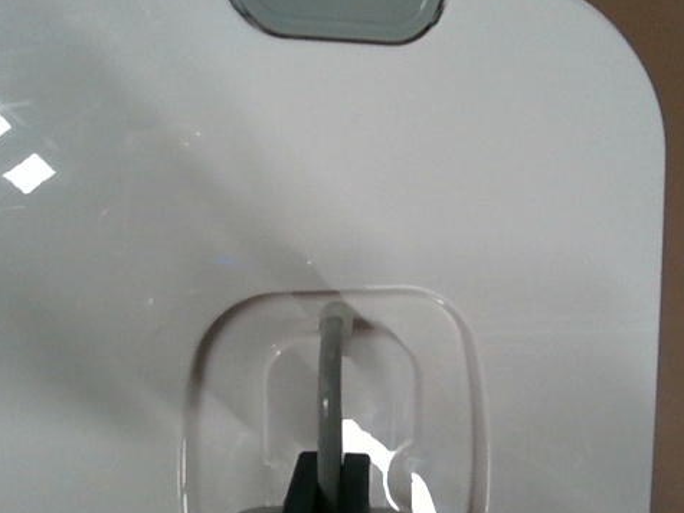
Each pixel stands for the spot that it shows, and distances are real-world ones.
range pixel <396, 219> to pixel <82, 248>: 9.5 centimetres.
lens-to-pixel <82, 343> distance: 16.9 centimetres.
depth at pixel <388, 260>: 17.9 centimetres.
